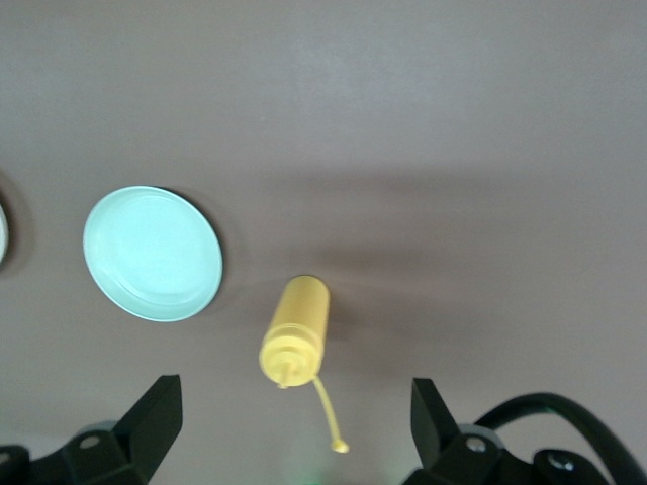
(1) If you measured from the camera, would the point at x=353, y=317 or the yellow plastic squeeze bottle at pixel x=295, y=331 be closer?
Solution: The yellow plastic squeeze bottle at pixel x=295, y=331
(2) Quick one: the point at x=108, y=342 or the point at x=595, y=271, which is farther out from the camera?
Solution: The point at x=108, y=342
(3) Could you estimate how far the point at x=598, y=226 is from the camera?
Solution: 19.3 inches
(4) Compared with the point at x=174, y=82, is the point at x=14, y=348 farther from the camera? (Y/N)
Solution: Y
(5) How far does the camera sit from the point at x=477, y=307?
Solution: 21.2 inches
(6) The yellow plastic squeeze bottle at pixel x=295, y=331 to the point at x=595, y=271, how far?
Solution: 15.8 inches
